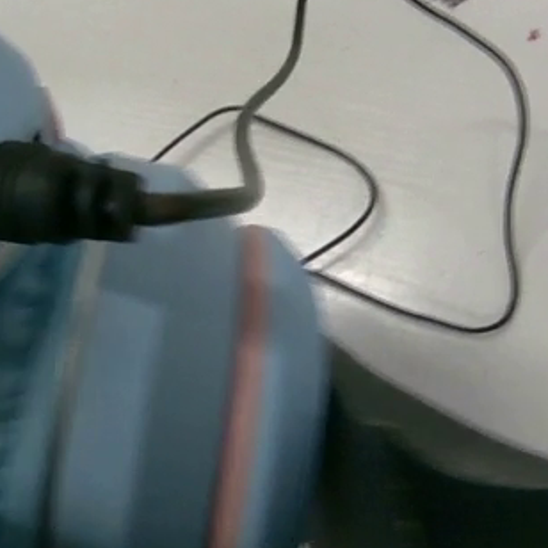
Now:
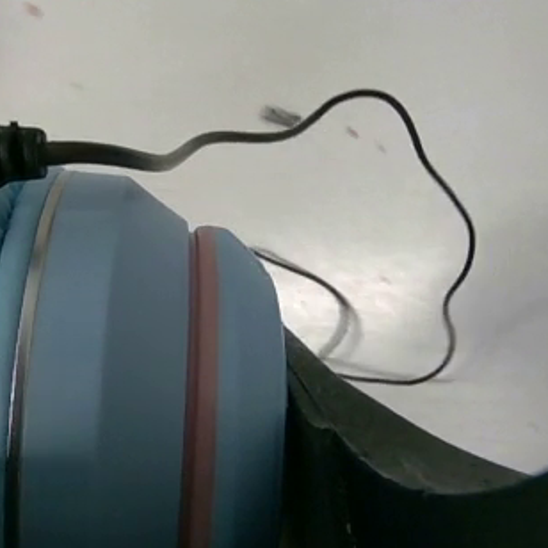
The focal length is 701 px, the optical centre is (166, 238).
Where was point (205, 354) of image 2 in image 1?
moved
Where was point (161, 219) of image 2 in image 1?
moved
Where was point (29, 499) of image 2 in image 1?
moved
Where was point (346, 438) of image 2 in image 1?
on the gripper
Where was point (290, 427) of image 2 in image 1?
on the gripper
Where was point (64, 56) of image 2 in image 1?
out of view
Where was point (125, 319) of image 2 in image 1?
moved
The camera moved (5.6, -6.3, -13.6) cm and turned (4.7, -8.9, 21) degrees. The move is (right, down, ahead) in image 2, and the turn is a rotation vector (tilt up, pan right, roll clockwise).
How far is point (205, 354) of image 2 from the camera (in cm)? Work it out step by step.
Match in image 1: it moved, so can't triangulate
Estimated depth ≈ 9.4 cm
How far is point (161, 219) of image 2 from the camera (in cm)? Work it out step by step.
Match in image 1: it moved, so can't triangulate
Estimated depth ≈ 10.6 cm
